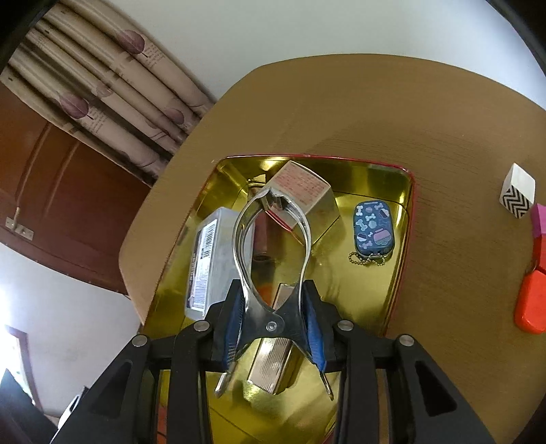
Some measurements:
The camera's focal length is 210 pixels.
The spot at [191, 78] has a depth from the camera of 0.558m.
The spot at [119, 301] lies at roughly 0.987m from the camera.
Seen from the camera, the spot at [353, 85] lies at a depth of 0.231m.
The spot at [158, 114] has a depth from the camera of 0.552m.
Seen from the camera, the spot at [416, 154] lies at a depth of 0.153m.
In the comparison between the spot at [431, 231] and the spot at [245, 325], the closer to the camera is the spot at [245, 325].
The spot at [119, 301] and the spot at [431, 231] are 1.426m apart.
